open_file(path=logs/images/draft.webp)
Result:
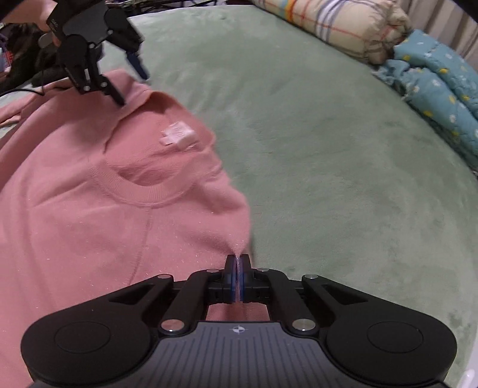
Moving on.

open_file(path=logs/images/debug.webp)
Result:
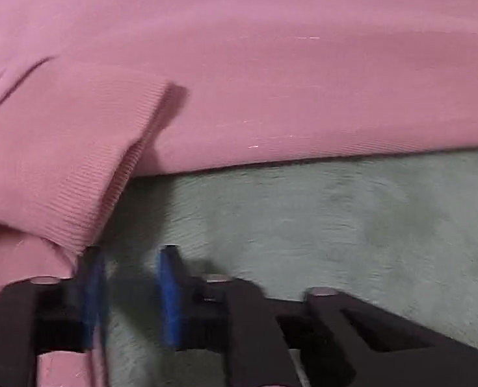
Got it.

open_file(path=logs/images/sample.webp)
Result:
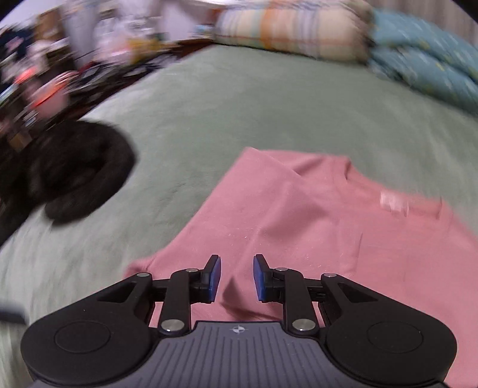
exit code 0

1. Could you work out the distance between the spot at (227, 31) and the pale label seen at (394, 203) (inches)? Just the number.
39.2
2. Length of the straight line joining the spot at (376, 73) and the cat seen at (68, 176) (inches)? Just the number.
38.0
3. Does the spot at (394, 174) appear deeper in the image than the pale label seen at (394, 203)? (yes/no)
yes
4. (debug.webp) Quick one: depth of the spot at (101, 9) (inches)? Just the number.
9.6
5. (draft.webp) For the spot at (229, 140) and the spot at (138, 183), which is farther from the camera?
spot at (229, 140)
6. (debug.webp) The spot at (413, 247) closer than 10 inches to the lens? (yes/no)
yes
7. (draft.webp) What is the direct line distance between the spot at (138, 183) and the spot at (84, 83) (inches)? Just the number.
5.5
